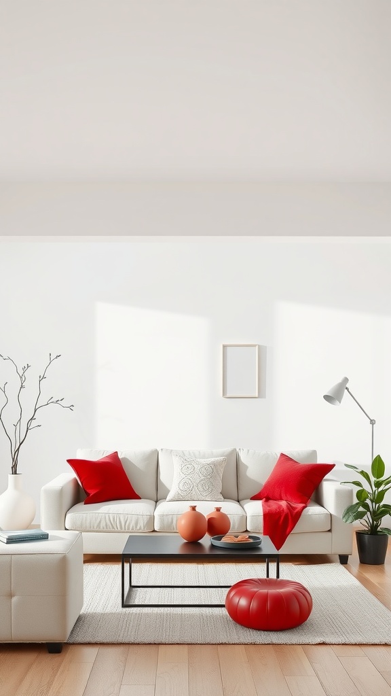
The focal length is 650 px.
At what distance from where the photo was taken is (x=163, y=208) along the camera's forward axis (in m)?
4.86

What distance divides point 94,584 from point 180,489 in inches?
47.5

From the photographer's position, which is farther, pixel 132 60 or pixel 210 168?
pixel 210 168

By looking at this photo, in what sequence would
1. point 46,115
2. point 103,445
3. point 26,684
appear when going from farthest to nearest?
point 103,445 > point 46,115 > point 26,684

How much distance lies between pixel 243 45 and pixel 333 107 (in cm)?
84

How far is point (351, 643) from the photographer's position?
339 centimetres

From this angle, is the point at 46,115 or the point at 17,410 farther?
the point at 17,410

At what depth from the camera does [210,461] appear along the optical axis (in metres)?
5.50

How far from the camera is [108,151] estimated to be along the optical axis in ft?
13.7

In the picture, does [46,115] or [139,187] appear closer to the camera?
[46,115]

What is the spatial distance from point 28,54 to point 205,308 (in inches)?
144

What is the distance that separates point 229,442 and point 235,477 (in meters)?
0.69

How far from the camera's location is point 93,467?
17.4 feet

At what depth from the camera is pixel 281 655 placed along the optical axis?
10.6ft

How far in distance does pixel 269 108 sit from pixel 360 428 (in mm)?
3671

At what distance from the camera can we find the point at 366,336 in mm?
6309

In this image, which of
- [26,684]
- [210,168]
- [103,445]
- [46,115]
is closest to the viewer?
[26,684]

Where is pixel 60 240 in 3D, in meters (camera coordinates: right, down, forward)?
(-1.04, -0.82, 5.02)

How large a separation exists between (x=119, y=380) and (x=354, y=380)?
2262 mm

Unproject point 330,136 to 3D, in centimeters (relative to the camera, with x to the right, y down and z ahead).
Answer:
(81, -127, 392)

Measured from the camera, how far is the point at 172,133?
3879 mm

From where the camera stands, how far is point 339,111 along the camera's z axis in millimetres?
3527

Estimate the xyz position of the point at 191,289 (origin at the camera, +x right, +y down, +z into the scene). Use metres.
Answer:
(-0.04, -0.56, 6.33)
